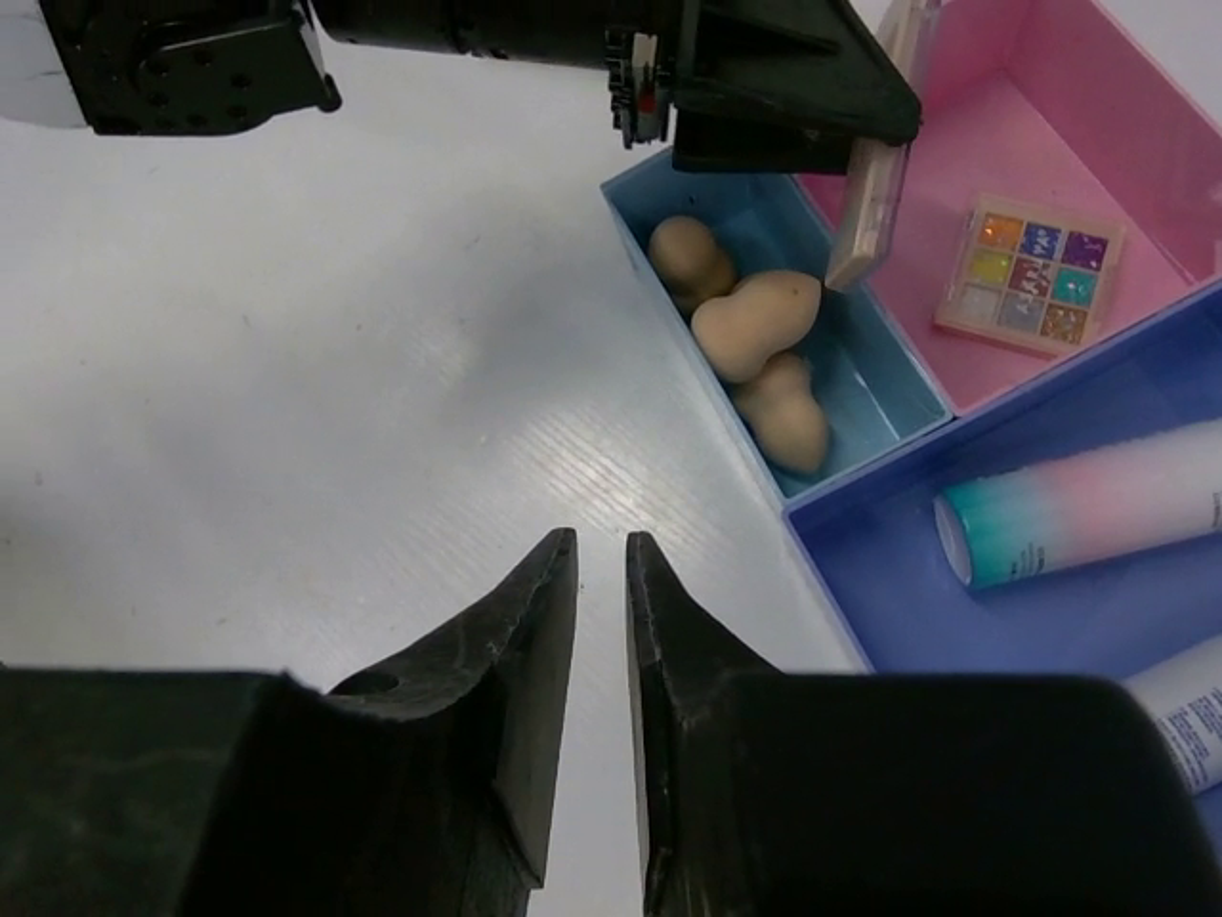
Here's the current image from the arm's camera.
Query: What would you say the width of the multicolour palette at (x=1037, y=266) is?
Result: 6.6 centimetres
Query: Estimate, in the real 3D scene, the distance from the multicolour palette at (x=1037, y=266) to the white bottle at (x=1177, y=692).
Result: 19.5 centimetres
